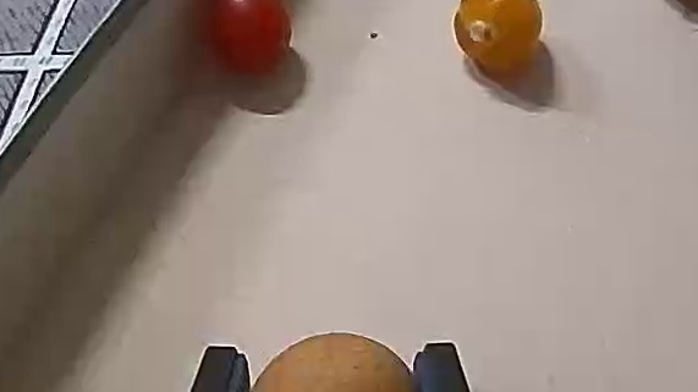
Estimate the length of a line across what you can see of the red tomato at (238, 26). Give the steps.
True size ≈ 1.9 cm
Endpoints: (207, 26), (291, 26)
Size in the image = 291 - 207 = 84 px
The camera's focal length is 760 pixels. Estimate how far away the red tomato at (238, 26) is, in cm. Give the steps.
Distance from the camera = focal length × true size / size in the image = 760 × 1.9 / 84 = 17.2 cm
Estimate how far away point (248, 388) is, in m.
0.118
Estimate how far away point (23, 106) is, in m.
0.178
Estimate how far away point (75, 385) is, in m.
0.135
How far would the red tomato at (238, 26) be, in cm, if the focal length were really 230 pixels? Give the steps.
Distance from the camera = focal length × true size / size in the image = 230 × 1.9 / 84 = 5.2 cm
